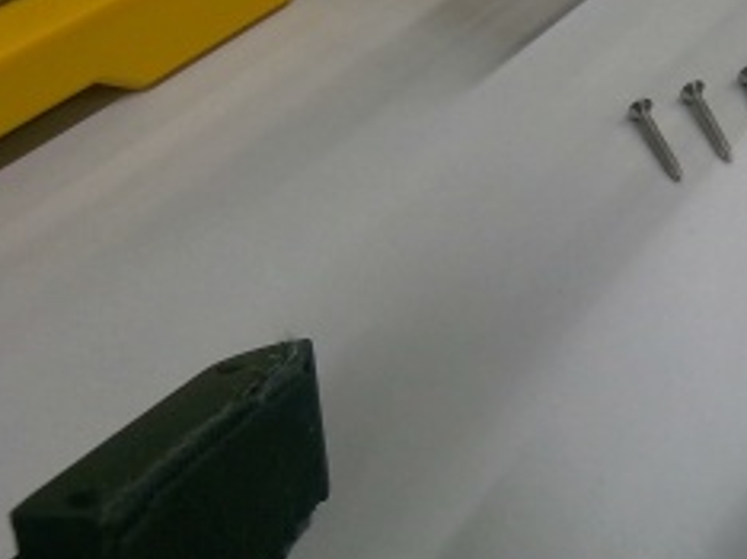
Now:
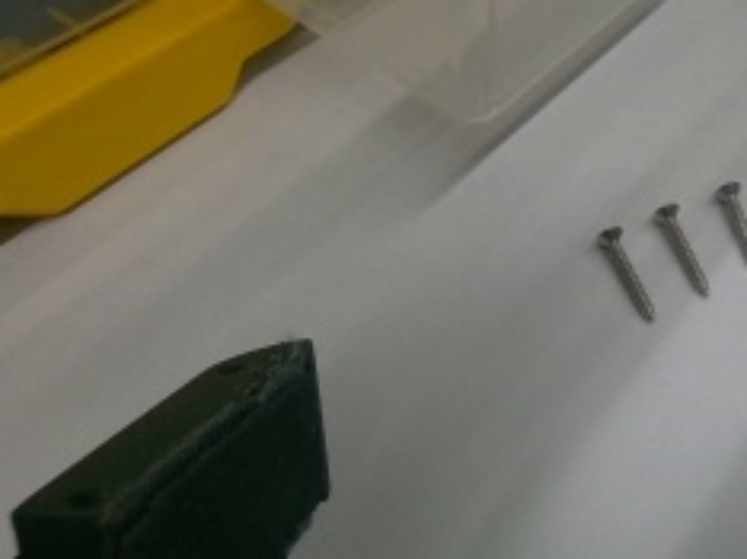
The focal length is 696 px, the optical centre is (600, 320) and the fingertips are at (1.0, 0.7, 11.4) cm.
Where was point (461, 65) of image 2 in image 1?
out of view
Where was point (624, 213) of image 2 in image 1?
[654, 92]
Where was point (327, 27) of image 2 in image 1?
out of view
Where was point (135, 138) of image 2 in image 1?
[209, 24]
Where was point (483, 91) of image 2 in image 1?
out of view
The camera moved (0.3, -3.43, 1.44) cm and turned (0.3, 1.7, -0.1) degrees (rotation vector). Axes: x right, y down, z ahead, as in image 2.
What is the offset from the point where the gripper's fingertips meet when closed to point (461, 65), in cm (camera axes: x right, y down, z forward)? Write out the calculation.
Match in image 1: out of view, so can't triangulate
Depth ≈ 13.8 cm
Right of the camera = (x − centre x) × depth ÷ focal length = (461 − 600) × 13.8 ÷ 696 = -2.8 cm
Down from the camera = (y − centre y) × depth ÷ focal length = (65 − 320) × 13.8 ÷ 696 = -5.1 cm
From the fingertips = (right, down, depth) − fingertips = (-2.8, -5.1, 13.8) − (1.0, 0.7, 11.4) = (-3.8, -5.8, 2.4) cm
Between the fingers? no
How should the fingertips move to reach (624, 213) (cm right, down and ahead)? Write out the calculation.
Match in image 1: (654, 92)
Lens distortion: small
With the camera's turn undone = (654, 92) rotated by (-0.3, -1.7, 0.1) degrees = (634, 97)
Shift in y = 97 − 213 = -116 px
Pixels from centre = 97 − 320 = -223 px
Depth = (focal length × move down − pixels from centre × move ahead) ÷ shift = (696 × (-3.43) − (-223) × 1.44) ÷ (-116) = (-2387.28 − (-321.12)) ÷ (-116) = -2066.16 ÷ (-116) = 17.8 cm
Right of the camera = (x − centre x) × depth ÷ focal length = (624 − 600) × 17.8 ÷ 696 = 0.6 cm
Down from the camera = (y − centre y) × depth ÷ focal length = (213 − 320) × 17.8 ÷ 696 = -2.7 cm
From the fingertips = (right, down, depth) − fingertips = (0.6, -2.7, 17.8) − (1.0, 0.7, 11.4) = (-0.4, -3.4, 6.4) cm
Between the fingers? no
